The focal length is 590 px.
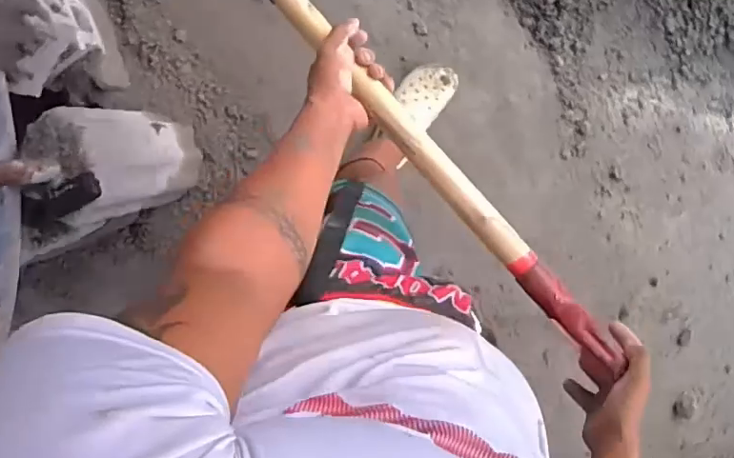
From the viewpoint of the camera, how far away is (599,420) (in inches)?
23.12

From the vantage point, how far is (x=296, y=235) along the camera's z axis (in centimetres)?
49.6

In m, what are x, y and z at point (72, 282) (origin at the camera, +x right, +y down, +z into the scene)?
(-0.911, 0.198, 1.687)

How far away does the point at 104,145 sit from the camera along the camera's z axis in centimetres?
102.4

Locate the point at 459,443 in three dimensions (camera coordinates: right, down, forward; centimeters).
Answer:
(5.5, 13.0, 33.4)

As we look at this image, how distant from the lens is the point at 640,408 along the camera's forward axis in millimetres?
561

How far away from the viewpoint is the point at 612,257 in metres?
1.492

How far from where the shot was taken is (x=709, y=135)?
57.09 inches

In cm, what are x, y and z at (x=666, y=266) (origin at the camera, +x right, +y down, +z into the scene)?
(82.5, 13.4, 149.0)

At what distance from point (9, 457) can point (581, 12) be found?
59.60 inches

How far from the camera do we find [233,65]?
4.846 feet

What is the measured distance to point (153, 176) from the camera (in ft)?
4.049

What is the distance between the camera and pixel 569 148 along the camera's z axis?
4.788 feet
